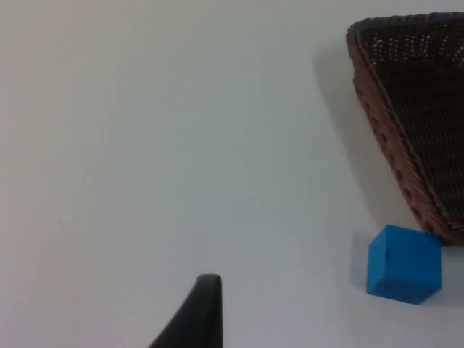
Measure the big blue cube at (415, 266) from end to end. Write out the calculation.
Physical size ≈ 6.8 cm
Opposite edges: (367, 257), (441, 272)
Size in pixels = √((441 − 367)² + (272 − 257)²) = 76 px
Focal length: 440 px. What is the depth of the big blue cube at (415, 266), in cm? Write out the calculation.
Distance from the camera = focal length × physical size / size in pixels = 440 × 6.8 / 76 = 39.4 cm
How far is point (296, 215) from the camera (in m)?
0.456
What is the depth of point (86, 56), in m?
0.558
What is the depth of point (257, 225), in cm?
44.7
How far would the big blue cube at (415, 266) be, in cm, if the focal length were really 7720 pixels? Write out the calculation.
Distance from the camera = focal length × physical size / size in pixels = 7720 × 6.8 / 76 = 690.7 cm
